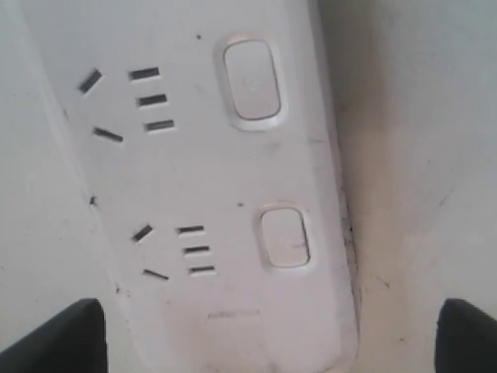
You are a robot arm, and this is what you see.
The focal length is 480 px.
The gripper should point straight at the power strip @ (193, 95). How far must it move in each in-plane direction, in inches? 0.8 inches left, 2.2 inches up.
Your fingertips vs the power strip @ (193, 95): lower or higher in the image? Lower.
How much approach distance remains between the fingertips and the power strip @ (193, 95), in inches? 0.6 inches.
